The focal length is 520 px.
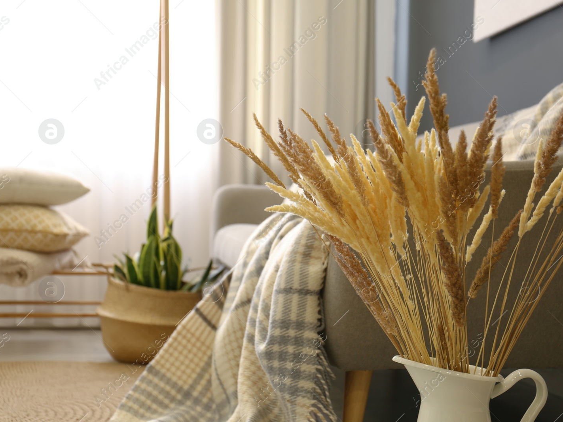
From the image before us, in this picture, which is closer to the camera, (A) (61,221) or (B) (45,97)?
(A) (61,221)

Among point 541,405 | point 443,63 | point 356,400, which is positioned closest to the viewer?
point 541,405

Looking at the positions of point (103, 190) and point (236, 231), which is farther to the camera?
point (103, 190)

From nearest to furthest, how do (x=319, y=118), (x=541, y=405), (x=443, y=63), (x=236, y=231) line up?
(x=541, y=405), (x=236, y=231), (x=443, y=63), (x=319, y=118)

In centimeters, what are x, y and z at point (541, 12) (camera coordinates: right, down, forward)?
(88, -67, 175)

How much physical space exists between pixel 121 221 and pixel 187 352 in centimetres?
158

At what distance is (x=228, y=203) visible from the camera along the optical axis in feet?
7.59

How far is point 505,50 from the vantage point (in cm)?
200

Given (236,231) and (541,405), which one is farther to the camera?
(236,231)

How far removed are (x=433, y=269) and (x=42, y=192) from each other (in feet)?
6.38

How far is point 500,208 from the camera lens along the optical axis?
0.82 meters

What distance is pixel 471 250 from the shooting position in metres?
0.40

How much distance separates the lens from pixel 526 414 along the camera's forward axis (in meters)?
0.45

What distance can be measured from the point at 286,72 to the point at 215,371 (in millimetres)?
2084

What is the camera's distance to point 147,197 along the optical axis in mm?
2620

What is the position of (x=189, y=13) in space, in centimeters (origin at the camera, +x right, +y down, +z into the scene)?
(-48, -103, 273)

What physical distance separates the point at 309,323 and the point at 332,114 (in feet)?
7.22

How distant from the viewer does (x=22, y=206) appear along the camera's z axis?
2.02 m

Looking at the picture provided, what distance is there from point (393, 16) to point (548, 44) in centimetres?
134

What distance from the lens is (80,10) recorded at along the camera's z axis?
101 inches

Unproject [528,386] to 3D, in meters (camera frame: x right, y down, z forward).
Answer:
(0.69, 0.49, 1.44)

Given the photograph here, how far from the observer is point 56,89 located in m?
2.51

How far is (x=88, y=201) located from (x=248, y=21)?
1.26 m
